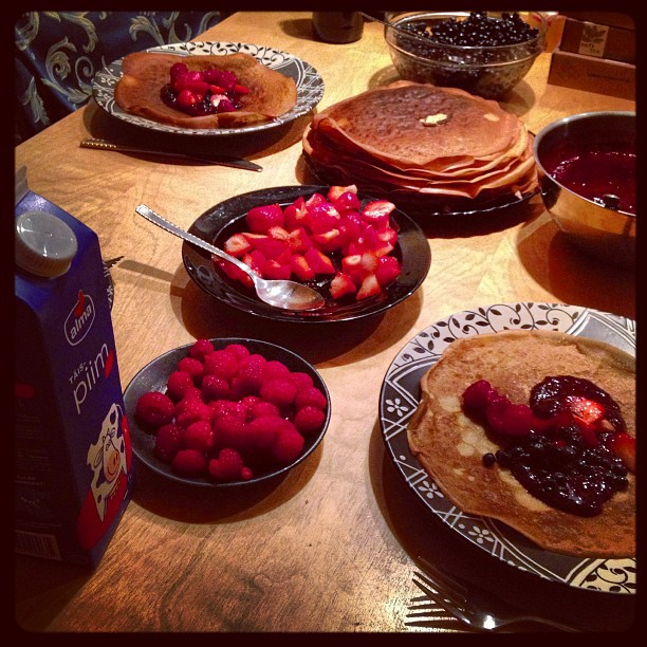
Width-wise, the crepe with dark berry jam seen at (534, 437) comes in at 183 mm.
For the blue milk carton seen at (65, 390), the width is 62 mm.
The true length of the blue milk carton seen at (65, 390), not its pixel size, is 240 mm.
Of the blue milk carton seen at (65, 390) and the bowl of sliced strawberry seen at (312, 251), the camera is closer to the blue milk carton.
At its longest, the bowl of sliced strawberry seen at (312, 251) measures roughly 221 mm.
